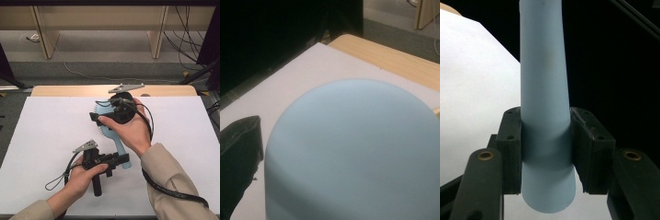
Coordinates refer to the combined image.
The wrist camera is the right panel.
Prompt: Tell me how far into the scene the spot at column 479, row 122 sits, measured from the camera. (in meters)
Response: around 0.223 m

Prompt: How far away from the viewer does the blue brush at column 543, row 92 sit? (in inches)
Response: around 3.5 in

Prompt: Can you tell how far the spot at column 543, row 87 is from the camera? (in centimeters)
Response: around 8.9 cm

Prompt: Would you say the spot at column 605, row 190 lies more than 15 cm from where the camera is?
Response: no

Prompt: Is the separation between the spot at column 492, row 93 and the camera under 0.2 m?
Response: no

